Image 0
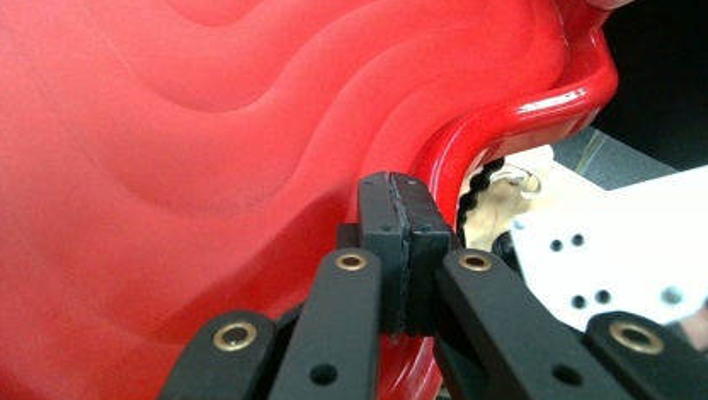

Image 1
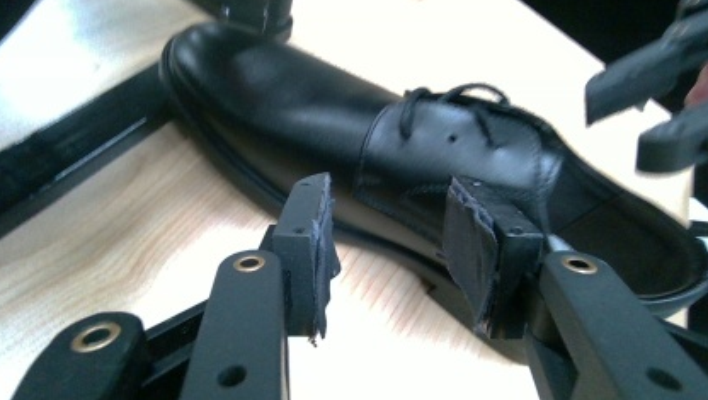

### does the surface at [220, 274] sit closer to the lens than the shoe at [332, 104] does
Yes

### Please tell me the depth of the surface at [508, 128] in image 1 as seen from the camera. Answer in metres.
0.148 meters

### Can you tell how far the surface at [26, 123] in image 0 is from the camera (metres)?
0.082 meters

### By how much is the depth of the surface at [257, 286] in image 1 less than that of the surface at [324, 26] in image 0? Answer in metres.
0.060 meters

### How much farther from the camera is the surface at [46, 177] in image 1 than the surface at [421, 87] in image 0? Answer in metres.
0.027 meters

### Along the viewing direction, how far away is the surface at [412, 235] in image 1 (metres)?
0.169 meters

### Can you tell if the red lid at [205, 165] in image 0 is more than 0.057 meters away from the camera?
Yes

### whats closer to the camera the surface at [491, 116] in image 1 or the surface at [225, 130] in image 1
The surface at [491, 116] in image 1

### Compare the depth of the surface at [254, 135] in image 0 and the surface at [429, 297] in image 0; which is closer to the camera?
The surface at [429, 297] in image 0

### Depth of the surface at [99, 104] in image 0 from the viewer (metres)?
0.090 meters

